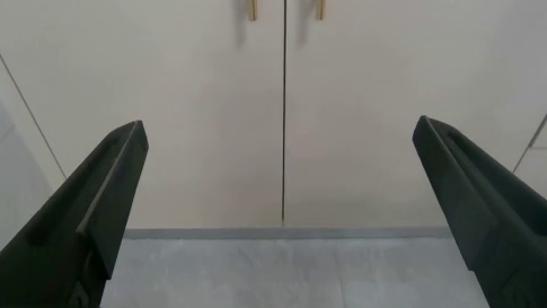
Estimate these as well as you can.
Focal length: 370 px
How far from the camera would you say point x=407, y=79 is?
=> 52.0 centimeters.
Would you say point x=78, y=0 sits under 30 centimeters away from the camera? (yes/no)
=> No.
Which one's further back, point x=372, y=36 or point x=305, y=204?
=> Point x=305, y=204.
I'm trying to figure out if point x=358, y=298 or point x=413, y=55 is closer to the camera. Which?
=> Point x=413, y=55.
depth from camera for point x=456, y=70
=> 51.3 centimeters.
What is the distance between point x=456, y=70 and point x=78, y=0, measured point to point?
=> 50.5 centimeters.
